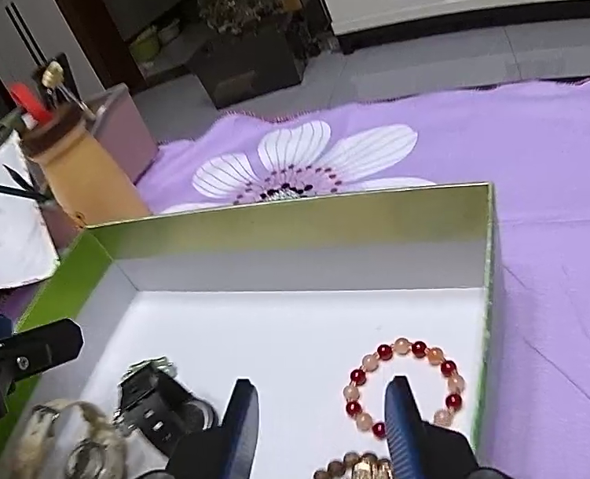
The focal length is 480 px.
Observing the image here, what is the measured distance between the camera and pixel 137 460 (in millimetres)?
253

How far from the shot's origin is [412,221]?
0.773 ft

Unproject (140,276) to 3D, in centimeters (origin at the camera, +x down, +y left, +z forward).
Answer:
(2.7, 11.8, 35.4)

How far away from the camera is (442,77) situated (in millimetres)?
1401

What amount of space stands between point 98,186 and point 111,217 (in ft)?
0.105

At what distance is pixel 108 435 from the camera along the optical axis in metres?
0.255

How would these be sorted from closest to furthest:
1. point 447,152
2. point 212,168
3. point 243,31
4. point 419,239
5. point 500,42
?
point 419,239, point 447,152, point 212,168, point 500,42, point 243,31

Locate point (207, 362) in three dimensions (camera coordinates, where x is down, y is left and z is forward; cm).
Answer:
(7.6, 5.5, 29.2)

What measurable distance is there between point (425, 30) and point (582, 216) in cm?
161.7

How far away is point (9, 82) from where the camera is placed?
264.3 centimetres

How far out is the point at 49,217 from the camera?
445mm

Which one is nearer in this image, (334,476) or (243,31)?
(334,476)

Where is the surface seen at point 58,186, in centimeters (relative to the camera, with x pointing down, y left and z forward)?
(-5.0, 21.2, 39.5)

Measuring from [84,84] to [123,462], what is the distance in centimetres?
278.2

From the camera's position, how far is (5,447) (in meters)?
0.248

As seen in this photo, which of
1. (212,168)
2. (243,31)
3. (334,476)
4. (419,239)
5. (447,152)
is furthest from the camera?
(243,31)

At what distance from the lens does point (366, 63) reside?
5.470ft

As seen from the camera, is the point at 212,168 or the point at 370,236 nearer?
the point at 370,236

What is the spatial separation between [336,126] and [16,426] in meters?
0.373

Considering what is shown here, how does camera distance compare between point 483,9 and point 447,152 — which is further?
point 483,9

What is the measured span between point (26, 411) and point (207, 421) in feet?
0.431

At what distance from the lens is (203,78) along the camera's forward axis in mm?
1764

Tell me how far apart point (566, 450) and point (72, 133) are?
415mm
